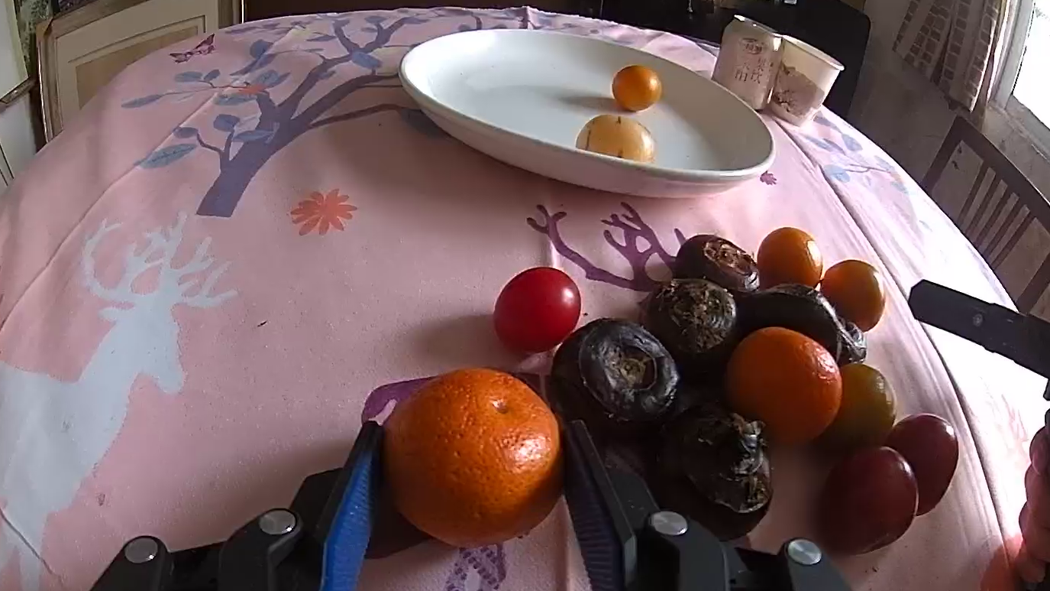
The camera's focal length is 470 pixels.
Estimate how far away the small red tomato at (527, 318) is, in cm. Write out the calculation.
Physical size ≈ 3.2 cm
Endpoints: (503, 343), (569, 277)
Size in pixels = sqrt((569 - 503)^2 + (343 - 277)^2) = 93 px
Depth = focal length * physical size / size in pixels = 470 * 3.2 / 93 = 16.2 cm
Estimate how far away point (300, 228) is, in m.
0.204
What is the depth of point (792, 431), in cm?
12.2
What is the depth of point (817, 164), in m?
0.313
